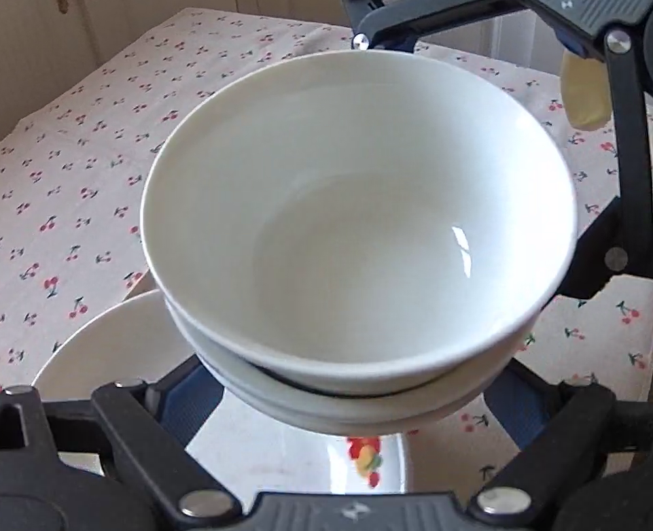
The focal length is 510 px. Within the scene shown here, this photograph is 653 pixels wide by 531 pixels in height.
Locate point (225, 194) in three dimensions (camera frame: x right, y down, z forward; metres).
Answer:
(-0.030, -0.021, 0.145)

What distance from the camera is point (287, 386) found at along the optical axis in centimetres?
10.1

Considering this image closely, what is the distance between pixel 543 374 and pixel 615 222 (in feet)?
0.441

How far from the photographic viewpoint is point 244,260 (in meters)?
0.147

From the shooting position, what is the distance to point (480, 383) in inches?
4.06

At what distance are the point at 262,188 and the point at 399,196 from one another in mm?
44

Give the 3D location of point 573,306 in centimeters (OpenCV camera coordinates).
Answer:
(13.9, 2.5, 26.2)

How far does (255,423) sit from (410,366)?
0.160 metres

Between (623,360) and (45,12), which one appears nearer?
(623,360)

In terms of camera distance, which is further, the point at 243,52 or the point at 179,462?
the point at 243,52

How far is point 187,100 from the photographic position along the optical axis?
1.453 ft

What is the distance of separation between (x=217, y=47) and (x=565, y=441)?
1.747ft

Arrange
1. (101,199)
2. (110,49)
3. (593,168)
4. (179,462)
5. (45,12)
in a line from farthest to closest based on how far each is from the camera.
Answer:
(110,49), (45,12), (101,199), (593,168), (179,462)

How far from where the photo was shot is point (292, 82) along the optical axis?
0.491 ft

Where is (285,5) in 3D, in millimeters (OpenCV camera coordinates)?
(-92, -537, 955)

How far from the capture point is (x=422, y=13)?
0.514 ft

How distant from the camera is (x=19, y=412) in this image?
83 millimetres

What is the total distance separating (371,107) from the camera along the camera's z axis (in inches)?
6.07

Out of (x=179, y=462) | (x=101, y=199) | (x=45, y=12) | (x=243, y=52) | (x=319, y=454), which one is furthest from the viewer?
(x=45, y=12)

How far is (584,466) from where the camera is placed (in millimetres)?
73

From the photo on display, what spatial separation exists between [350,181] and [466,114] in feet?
0.142

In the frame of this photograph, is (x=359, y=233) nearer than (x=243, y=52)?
Yes

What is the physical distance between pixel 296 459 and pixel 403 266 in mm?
116
